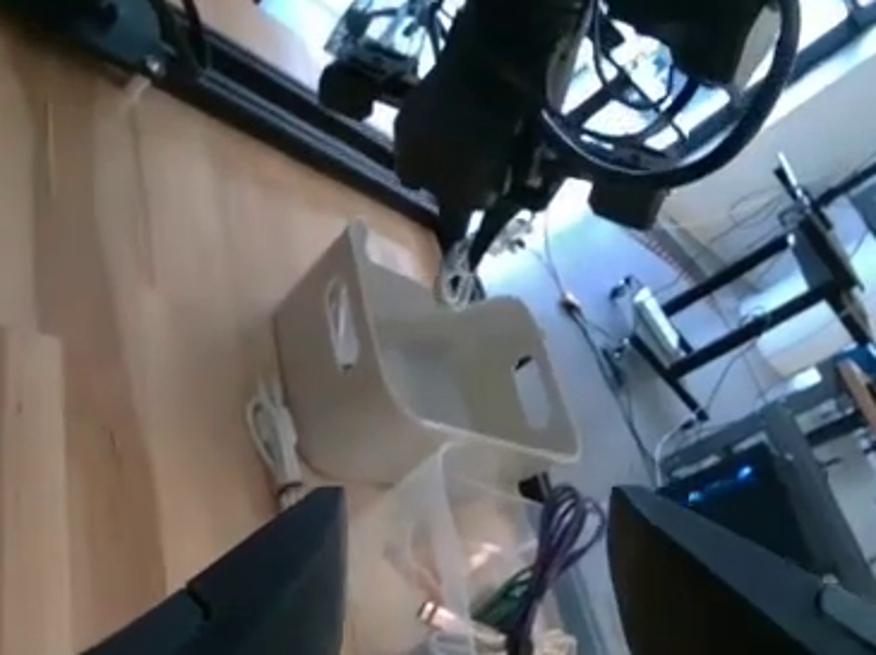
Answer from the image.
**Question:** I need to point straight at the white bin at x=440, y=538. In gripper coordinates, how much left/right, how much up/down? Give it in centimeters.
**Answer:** 0.1 cm right / 15.2 cm down.

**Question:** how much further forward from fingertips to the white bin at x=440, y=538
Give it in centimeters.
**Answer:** Approx. 23.7 cm.

